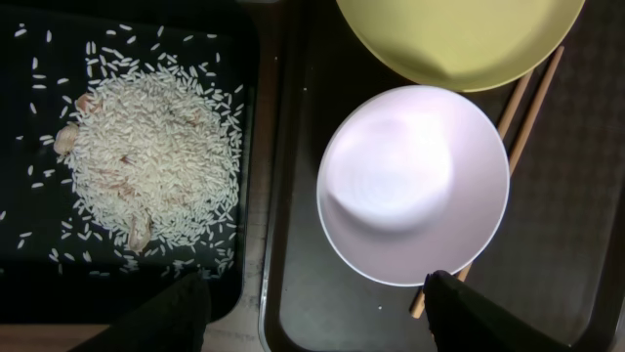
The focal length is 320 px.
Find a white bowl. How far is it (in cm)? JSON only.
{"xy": [413, 181], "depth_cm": 23.3}
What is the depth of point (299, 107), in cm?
21.7
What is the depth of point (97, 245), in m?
0.210
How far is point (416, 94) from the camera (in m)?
0.190
